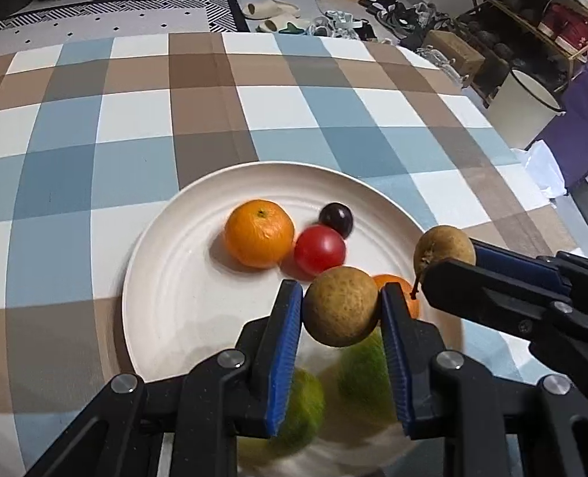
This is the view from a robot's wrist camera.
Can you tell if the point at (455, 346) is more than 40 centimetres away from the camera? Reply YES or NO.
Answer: NO
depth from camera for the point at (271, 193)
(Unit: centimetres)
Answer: 24.0 centimetres
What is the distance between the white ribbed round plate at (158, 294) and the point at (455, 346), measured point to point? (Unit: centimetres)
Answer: 17.6 centimetres
